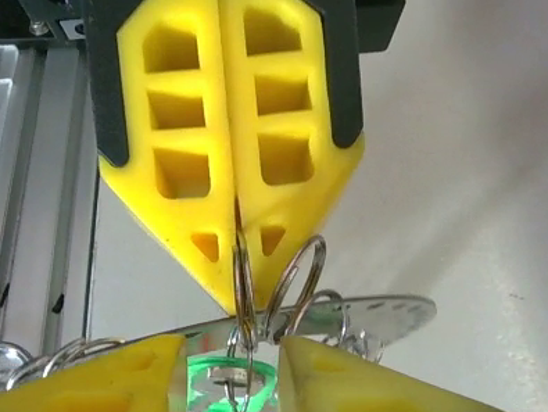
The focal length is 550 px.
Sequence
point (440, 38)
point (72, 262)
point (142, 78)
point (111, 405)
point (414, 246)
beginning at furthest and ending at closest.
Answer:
point (440, 38) > point (414, 246) > point (72, 262) > point (142, 78) > point (111, 405)

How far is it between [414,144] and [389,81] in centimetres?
5.1

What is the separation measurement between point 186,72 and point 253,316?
0.155 ft

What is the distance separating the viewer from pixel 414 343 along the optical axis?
0.290 meters

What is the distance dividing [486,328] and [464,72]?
0.566ft

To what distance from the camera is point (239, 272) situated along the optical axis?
0.333ft

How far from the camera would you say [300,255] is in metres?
0.104

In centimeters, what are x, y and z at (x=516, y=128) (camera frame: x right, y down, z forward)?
(15.4, -5.0, 35.6)

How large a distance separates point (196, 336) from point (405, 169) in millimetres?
249

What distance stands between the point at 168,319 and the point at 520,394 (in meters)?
0.178

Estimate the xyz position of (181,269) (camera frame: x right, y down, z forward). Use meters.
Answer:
(-0.051, 0.034, 0.295)

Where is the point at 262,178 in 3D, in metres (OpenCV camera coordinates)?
(-0.002, -0.005, 0.105)

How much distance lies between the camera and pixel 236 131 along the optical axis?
0.101m

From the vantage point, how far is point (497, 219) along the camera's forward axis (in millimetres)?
326

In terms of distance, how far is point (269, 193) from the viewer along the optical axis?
0.334ft

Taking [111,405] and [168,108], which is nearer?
[111,405]

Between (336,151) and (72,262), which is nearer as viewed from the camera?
(336,151)

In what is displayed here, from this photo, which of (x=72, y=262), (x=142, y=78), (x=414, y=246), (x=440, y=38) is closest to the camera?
(x=142, y=78)

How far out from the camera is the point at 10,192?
1.002ft

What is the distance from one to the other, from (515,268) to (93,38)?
10.99 inches

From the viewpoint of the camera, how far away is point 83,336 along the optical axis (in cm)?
27.6

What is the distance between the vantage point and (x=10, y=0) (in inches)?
14.13

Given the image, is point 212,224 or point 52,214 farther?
point 52,214
